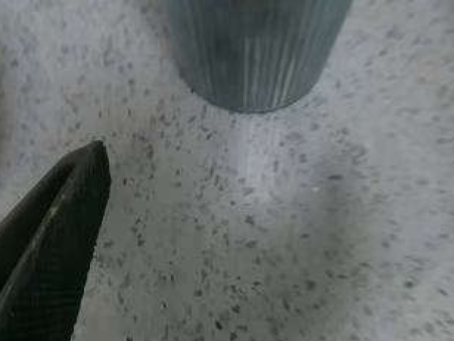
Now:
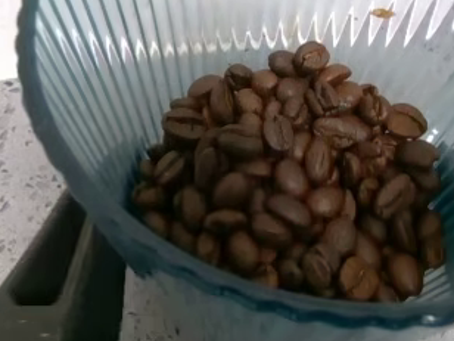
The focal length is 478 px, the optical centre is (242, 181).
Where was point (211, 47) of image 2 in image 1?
out of view
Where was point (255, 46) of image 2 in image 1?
out of view
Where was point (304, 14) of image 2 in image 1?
out of view
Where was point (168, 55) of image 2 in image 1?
out of view
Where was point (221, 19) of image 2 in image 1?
out of view
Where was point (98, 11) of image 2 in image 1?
out of view
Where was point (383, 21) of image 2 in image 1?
out of view
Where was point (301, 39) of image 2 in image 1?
out of view
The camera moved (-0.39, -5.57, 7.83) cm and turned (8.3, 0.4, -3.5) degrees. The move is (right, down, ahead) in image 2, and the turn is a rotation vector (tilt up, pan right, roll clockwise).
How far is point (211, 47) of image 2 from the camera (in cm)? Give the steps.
In image 1: out of view, so can't triangulate
Depth by eye ≈ 13.6 cm
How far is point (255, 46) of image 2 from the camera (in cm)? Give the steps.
In image 1: out of view, so can't triangulate
Depth by eye ≈ 14.0 cm
